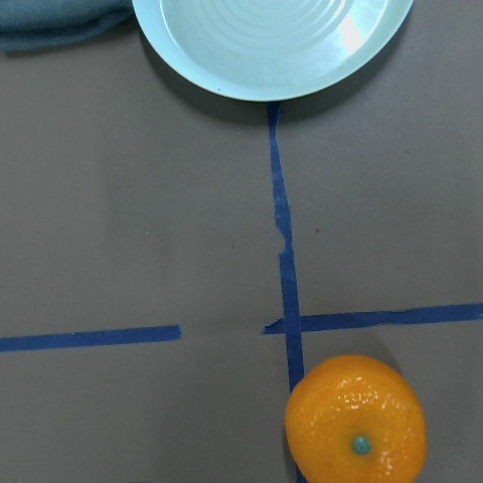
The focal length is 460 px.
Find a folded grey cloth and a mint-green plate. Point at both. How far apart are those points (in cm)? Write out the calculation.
Folded grey cloth: pixel (50, 24), depth ≈ 32.5 cm
Mint-green plate: pixel (271, 45), depth ≈ 30.7 cm
Difference across the image ≈ 15.6 cm
Depth difference = 32.5 - 30.7 = 1.8 cm
Distance = sqrt(difference across the image^2 + depth difference^2) = sqrt(15.6^2 + 1.8^2) = 15.7 cm
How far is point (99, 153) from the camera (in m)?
0.324
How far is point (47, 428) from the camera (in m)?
0.314
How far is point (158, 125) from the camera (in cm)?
31.9
